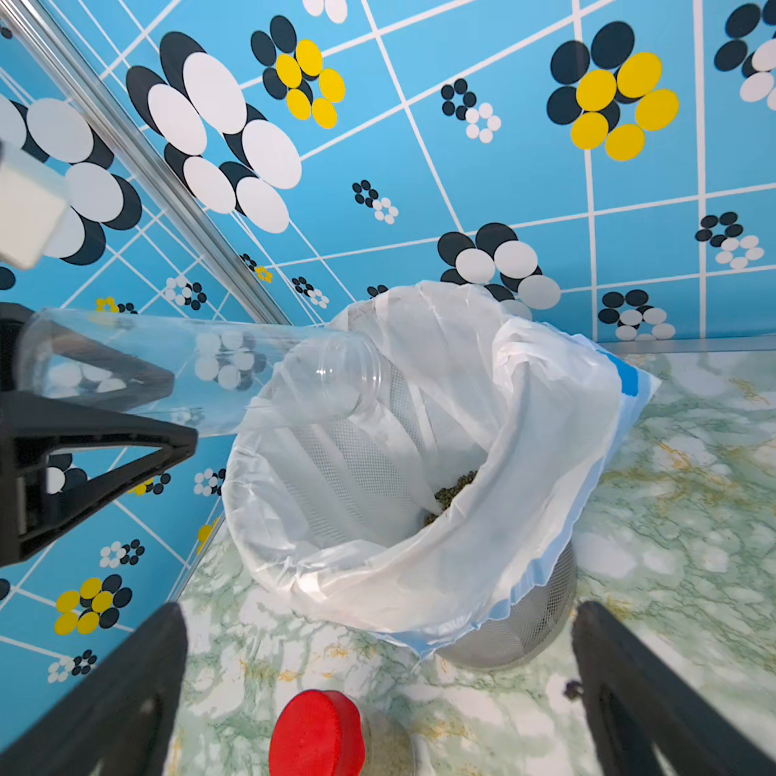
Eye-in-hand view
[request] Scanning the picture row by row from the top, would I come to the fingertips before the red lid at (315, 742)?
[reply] yes
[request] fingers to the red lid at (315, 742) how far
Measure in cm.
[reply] 30.0 cm
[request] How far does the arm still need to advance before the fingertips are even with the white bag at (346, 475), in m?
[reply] 0.290 m
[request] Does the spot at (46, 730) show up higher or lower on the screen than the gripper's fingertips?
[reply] lower
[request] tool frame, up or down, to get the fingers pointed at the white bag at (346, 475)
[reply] down
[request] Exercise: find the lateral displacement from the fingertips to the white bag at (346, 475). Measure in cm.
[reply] left 2.5 cm
